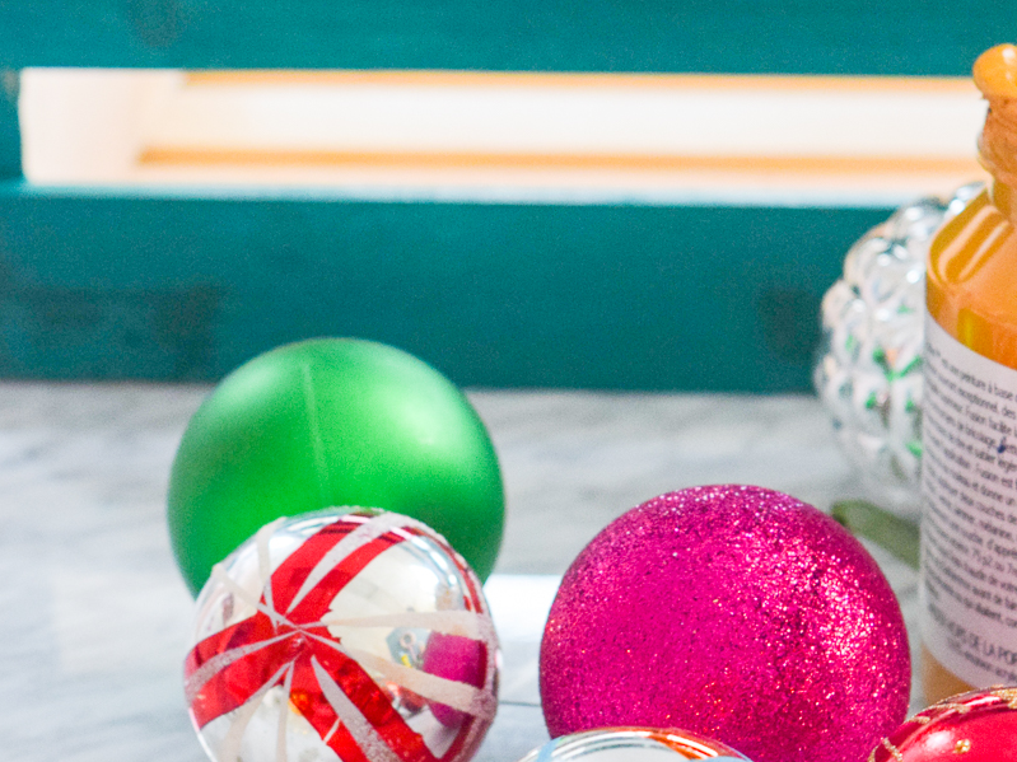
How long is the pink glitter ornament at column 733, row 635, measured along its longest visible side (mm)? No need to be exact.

60 mm.

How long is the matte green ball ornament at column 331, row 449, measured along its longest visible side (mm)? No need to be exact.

59 mm.

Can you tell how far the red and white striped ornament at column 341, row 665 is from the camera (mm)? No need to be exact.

523 mm.

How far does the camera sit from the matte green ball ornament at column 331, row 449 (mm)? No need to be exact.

581 mm.

